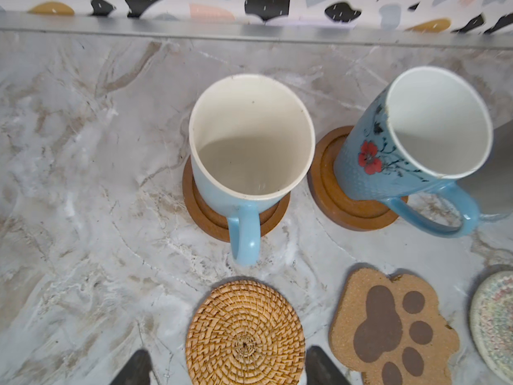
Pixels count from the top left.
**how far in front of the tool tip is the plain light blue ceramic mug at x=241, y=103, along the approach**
5.8 in

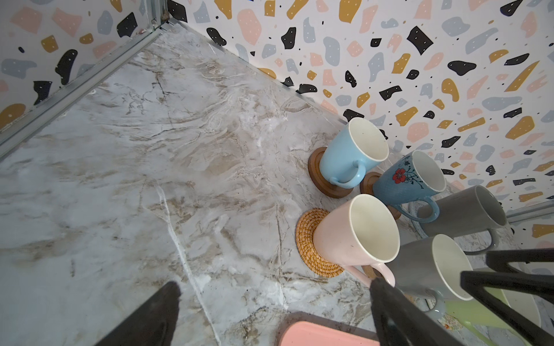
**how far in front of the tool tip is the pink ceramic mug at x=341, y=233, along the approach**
4.9 in

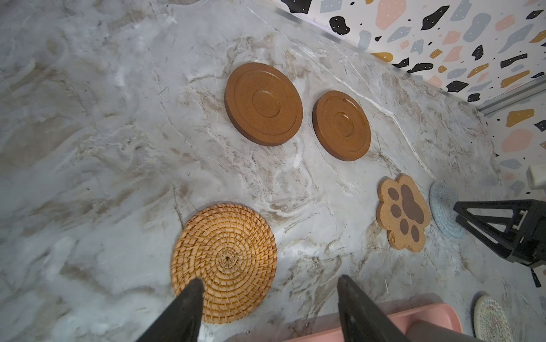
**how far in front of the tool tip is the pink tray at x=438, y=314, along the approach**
4.3 in

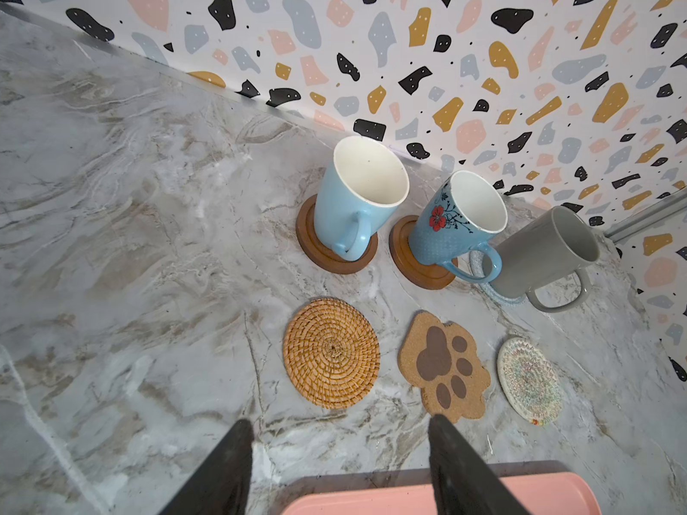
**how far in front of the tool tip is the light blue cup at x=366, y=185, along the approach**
10.5 in

